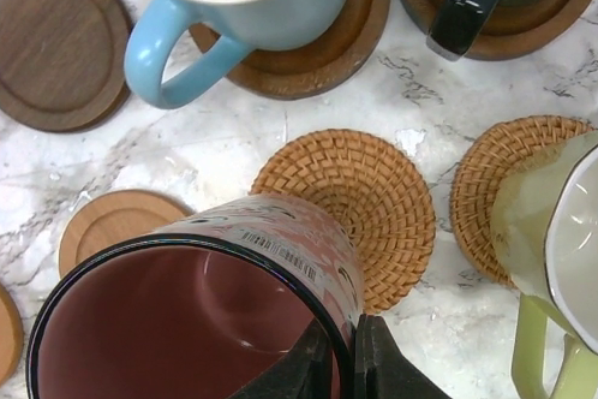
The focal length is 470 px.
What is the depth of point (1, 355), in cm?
27.9
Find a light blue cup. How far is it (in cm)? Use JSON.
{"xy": [258, 11], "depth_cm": 15.5}
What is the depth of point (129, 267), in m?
0.139
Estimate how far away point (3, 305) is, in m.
0.274
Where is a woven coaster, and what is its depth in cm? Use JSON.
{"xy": [351, 173], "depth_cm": 26.0}
